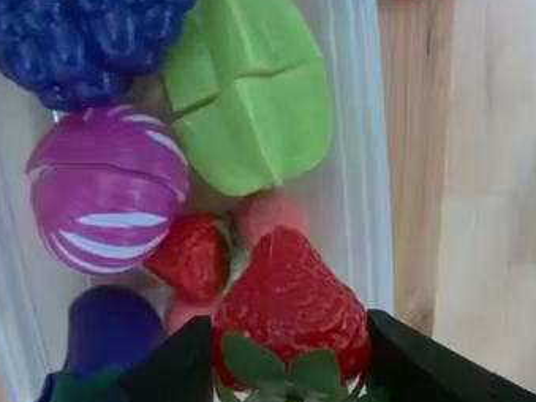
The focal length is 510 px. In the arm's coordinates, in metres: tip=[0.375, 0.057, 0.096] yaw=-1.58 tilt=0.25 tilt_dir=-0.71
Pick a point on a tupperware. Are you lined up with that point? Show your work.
Tupperware: pixel (337, 187)
Spot straight below the gripper: (286, 336)
Offset right in the picture ≈ 0.037 m
Offset up in the picture ≈ 0.028 m
Picture right, in the arm's axes = (cos(yaw), sin(yaw)) = (cos(-1.58), sin(-1.58)) = (-0.009, -1.000)
Picture up, in the arm's axes = (-sin(yaw), cos(yaw)) = (1.000, -0.009)
Move = offset right * picture right + offset up * picture up = 0.037 * (-0.009, -1.000) + 0.028 * (1.000, -0.009) = (0.028, -0.037) m
Target = tip + move = (0.375, 0.057) + (0.028, -0.037) = (0.403, 0.020) m
Distance to move = sqrt(0.028^2 + (-0.037)^2) = 0.046 m
Lined up (within 0.02 m)? 0.046 >= 0.02, so no
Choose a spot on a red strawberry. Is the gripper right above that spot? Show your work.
Red strawberry: pixel (190, 263)
Spot straight below the gripper: (286, 336)
Offset right in the picture ≈ -0.016 m
Offset up in the picture ≈ 0.004 m
Picture right, in the arm's axes = (cos(yaw), sin(yaw)) = (cos(-1.58), sin(-1.58)) = (-0.009, -1.000)
Picture up, in the arm's axes = (-sin(yaw), cos(yaw)) = (1.000, -0.009)
Move = offset right * picture right + offset up * picture up = -0.016 * (-0.009, -1.000) + 0.004 * (1.000, -0.009) = (0.004, 0.016) m
Target = tip + move = (0.375, 0.057) + (0.004, 0.016) = (0.379, 0.073) m
Distance to move = sqrt(0.004^2 + 0.016^2) = 0.016 m
Lined up (within 0.02 m)? 0.016 < 0.02, so yes
